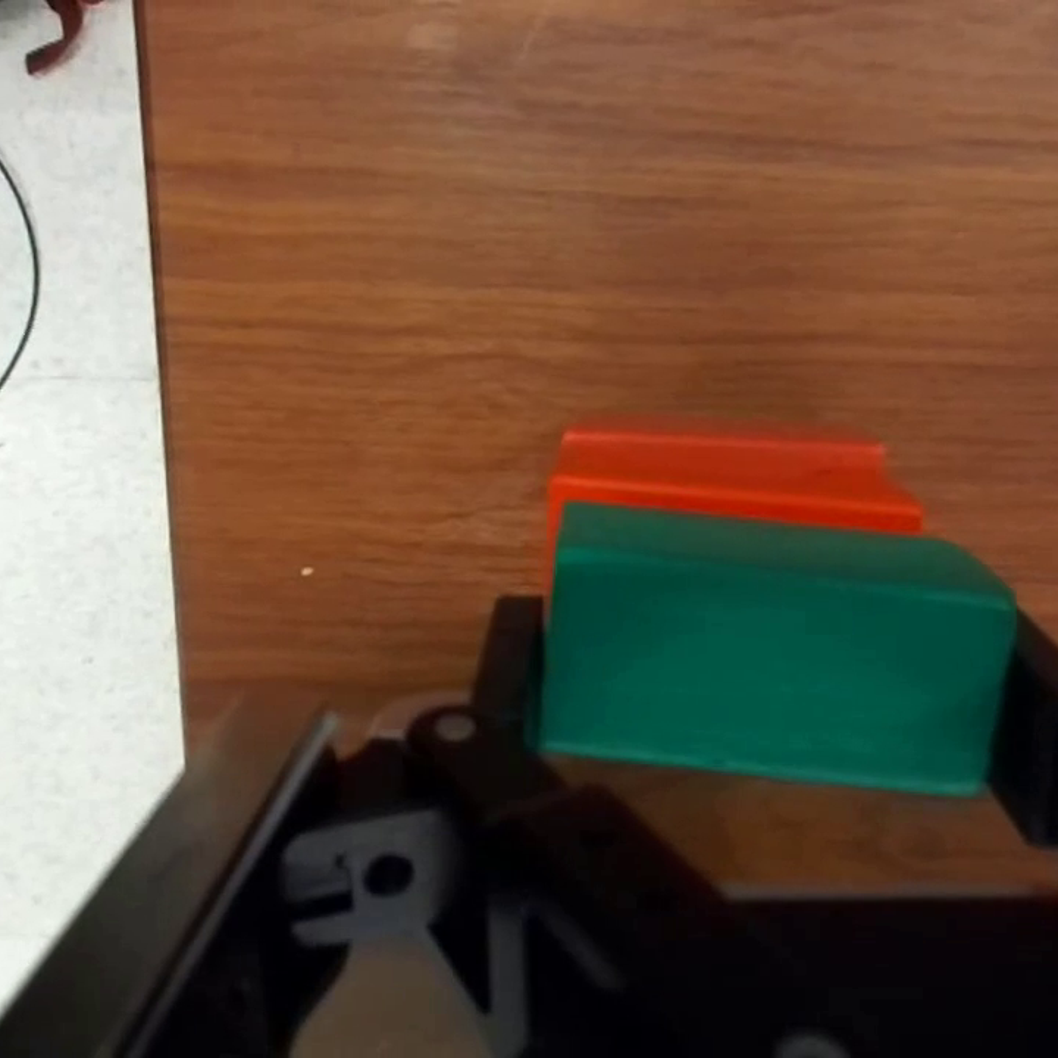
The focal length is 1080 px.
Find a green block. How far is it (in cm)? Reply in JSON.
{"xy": [769, 648], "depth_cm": 15.4}
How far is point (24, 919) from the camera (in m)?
1.267
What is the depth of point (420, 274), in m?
0.273
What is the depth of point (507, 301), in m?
0.273
